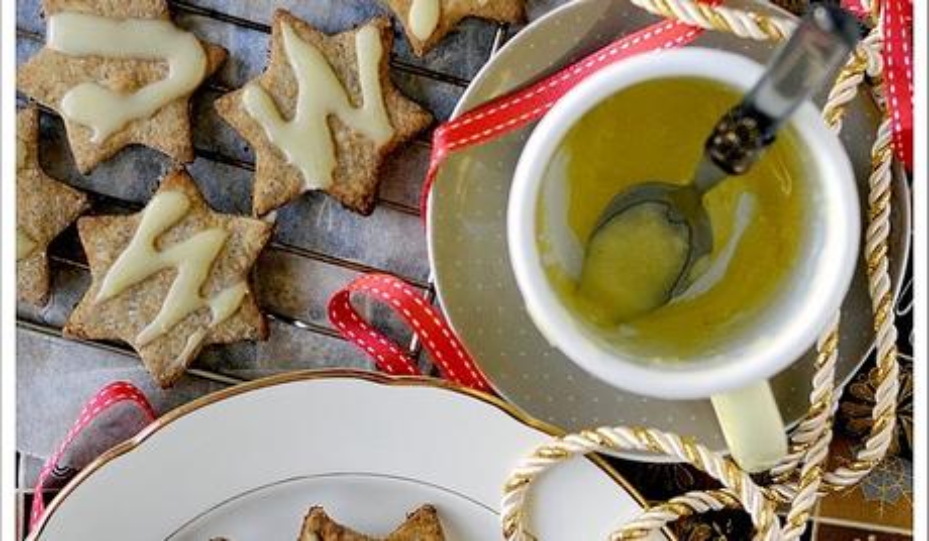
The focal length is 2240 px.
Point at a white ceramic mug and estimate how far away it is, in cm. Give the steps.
Location: (774, 317)
Edge pixels: (584, 83), (782, 455)
Span in pixels = √((782 - 584)² + (455 - 83)²) = 421 px
True span ≈ 10.3 cm
Depth = focal length × true span / span in pixels = 2240 × 10.3 / 421 = 54.8 cm
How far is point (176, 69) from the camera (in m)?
0.614
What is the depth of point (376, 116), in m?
0.614
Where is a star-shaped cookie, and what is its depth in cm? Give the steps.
Location: (170, 279)
Edge pixels: (65, 334), (269, 225)
Span in pixels = √((269 - 65)² + (334 - 225)²) = 231 px
True span ≈ 6.4 cm
Depth = focal length × true span / span in pixels = 2240 × 6.4 / 231 = 62.1 cm
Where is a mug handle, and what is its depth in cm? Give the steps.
Location: (752, 426)
Edge pixels: (738, 390), (768, 469)
Span in pixels = √((768 - 738)² + (469 - 390)²) = 85 px
True span ≈ 2.1 cm
Depth = focal length × true span / span in pixels = 2240 × 2.1 / 85 = 55.3 cm
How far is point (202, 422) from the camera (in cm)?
60.0
